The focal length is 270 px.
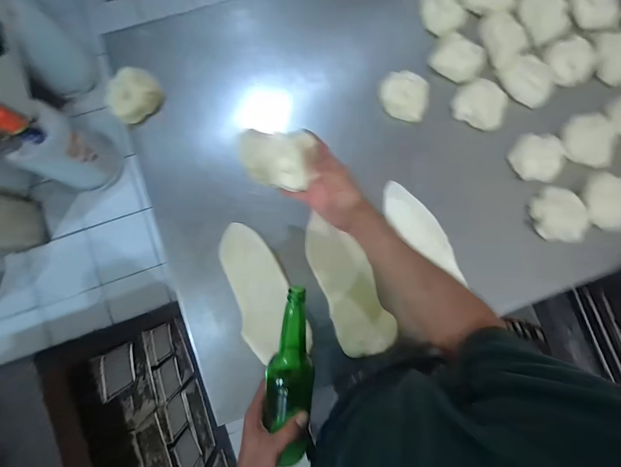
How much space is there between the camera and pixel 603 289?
2.429 feet

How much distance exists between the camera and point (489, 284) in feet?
2.162

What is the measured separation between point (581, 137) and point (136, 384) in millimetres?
1396

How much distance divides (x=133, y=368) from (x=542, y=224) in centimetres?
120.8

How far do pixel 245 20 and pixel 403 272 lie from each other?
1074 mm

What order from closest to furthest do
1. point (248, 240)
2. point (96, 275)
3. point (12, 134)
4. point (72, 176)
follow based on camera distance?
1. point (248, 240)
2. point (12, 134)
3. point (72, 176)
4. point (96, 275)

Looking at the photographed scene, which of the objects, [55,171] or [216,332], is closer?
[216,332]

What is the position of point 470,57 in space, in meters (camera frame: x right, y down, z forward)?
(0.347, -0.381, 0.583)

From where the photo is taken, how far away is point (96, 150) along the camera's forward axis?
118.6 cm

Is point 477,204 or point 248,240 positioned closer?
point 248,240

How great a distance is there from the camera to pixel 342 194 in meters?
0.389

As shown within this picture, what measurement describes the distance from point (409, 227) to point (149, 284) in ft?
4.615

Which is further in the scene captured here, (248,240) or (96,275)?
(96,275)

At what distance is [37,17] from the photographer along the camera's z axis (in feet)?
3.516

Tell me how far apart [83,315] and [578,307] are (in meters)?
1.904

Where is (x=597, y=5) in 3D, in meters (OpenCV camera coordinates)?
(0.662, -0.524, 0.620)

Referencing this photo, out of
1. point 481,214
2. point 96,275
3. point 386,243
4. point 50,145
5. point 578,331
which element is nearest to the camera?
point 386,243

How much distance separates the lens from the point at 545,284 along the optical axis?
1.990 ft

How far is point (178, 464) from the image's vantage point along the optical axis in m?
0.939

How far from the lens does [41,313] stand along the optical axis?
116.0cm

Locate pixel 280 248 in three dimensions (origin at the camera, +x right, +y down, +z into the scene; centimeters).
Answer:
(-6.4, 3.2, 57.3)

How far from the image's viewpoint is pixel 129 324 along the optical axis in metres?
0.877

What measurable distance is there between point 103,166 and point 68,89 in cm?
35.2
